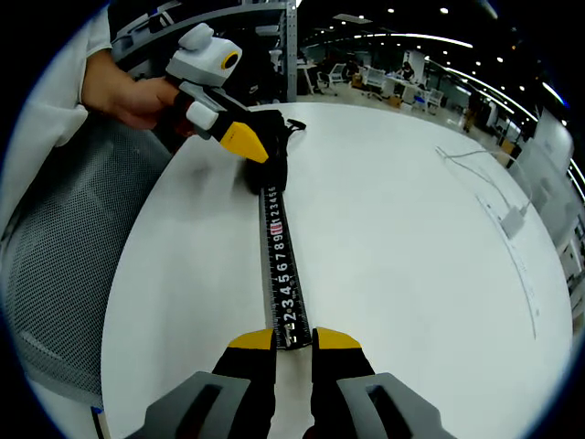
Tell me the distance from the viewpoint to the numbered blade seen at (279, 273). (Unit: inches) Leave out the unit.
5.4
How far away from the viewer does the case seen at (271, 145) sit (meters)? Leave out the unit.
0.190
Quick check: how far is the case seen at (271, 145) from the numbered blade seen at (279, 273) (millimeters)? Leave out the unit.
133
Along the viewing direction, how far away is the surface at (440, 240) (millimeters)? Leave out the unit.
184
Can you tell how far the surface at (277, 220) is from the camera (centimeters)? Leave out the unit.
17.9
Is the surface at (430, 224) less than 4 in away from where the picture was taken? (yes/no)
no
